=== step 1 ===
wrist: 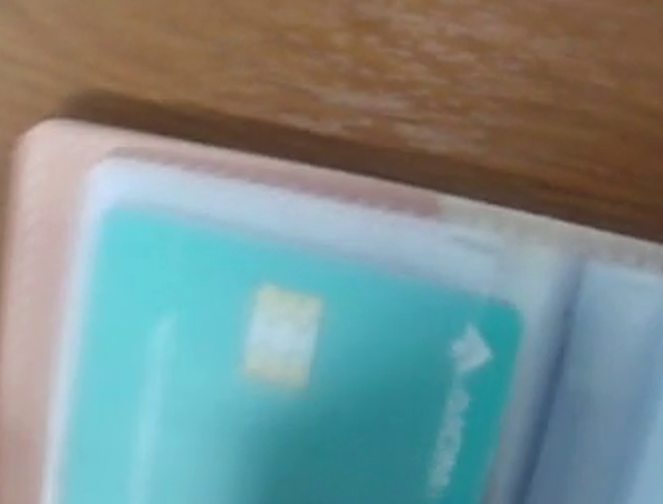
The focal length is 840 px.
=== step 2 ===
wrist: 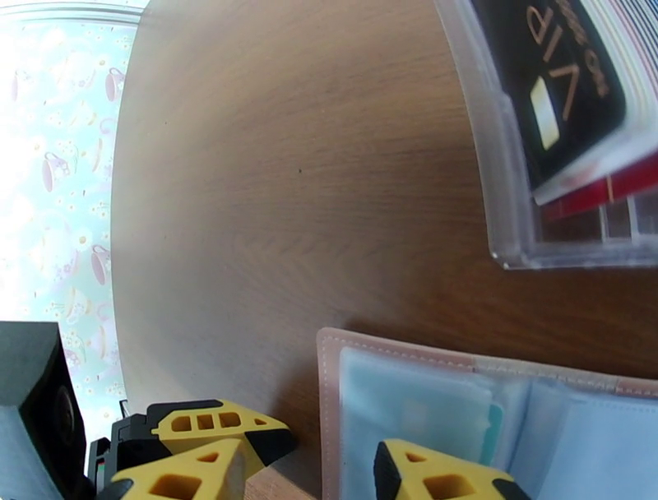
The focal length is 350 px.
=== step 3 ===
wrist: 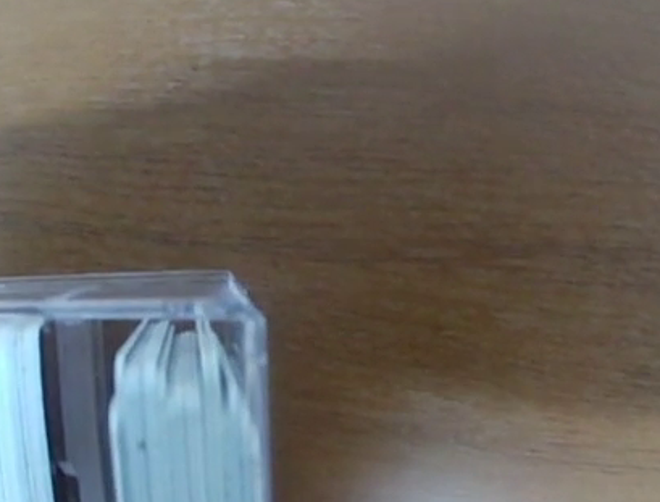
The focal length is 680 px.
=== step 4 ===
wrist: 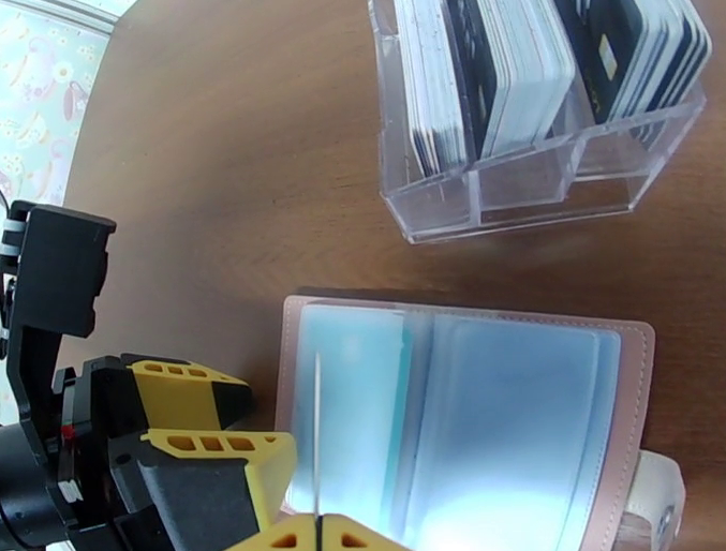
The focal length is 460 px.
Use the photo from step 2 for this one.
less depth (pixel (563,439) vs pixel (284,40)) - Pixel (563,439)
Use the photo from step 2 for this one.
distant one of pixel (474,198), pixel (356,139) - Pixel (356,139)
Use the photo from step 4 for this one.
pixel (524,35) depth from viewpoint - 95 millimeters
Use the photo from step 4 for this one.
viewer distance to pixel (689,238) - 120 millimeters
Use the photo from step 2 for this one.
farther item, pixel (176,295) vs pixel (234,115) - Pixel (176,295)
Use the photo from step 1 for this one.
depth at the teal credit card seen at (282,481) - 103 millimeters
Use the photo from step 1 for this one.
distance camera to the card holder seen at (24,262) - 121 millimeters
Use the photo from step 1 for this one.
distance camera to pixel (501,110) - 102 millimeters
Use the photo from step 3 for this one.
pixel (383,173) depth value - 142 millimeters
